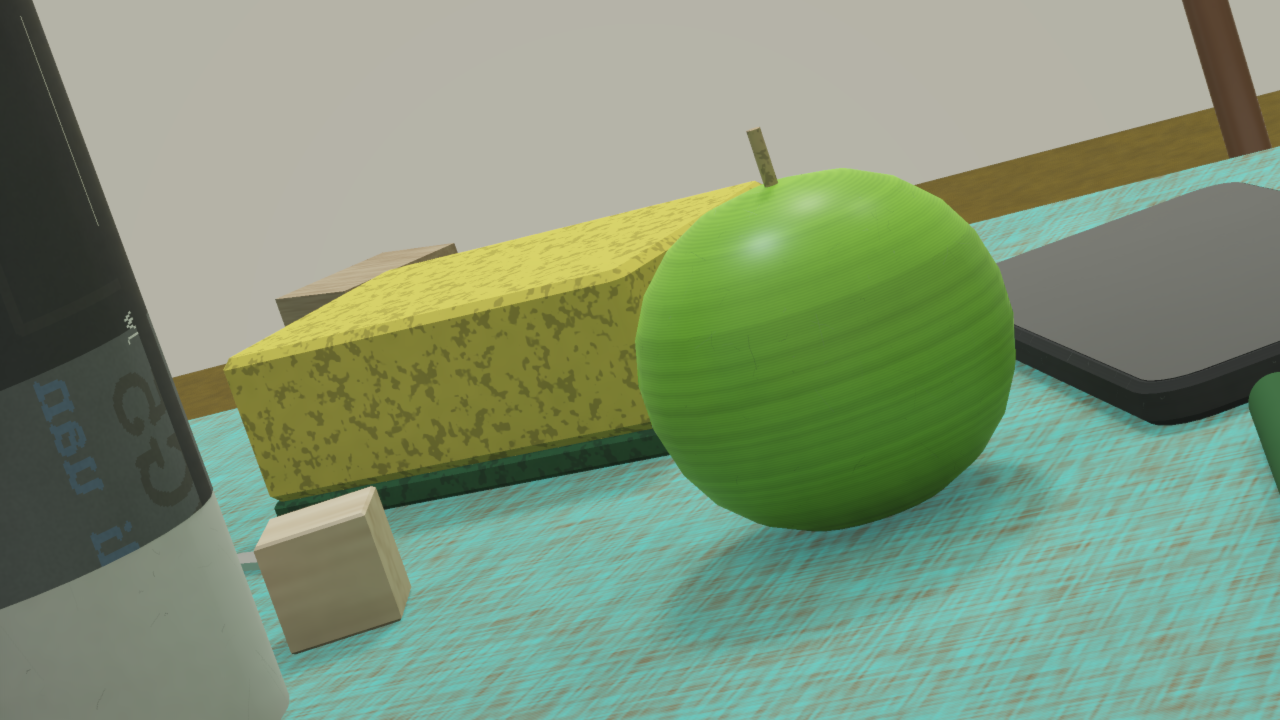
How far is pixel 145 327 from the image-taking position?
527 mm

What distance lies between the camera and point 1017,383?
59.6 cm

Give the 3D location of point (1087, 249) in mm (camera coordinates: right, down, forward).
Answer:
(95, -24, 656)

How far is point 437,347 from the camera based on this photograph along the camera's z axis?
0.65 meters

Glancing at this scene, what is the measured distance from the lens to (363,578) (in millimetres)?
573

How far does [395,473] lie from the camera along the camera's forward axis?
26.39 inches

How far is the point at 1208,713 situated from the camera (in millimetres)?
391

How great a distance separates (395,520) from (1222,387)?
207mm

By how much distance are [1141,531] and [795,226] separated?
7.9cm

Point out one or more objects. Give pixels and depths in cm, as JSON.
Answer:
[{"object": "phone", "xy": [1158, 304], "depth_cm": 58.4}]

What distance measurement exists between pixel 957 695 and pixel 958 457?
0.307ft

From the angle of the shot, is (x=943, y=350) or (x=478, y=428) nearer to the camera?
(x=943, y=350)

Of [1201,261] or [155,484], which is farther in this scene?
[1201,261]

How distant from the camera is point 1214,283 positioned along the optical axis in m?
0.59

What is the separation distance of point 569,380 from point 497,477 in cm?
3.1

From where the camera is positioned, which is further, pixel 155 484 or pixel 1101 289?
pixel 1101 289

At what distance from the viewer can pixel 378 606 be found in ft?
1.88

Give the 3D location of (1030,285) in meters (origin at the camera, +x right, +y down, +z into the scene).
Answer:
(0.081, -0.015, 0.640)
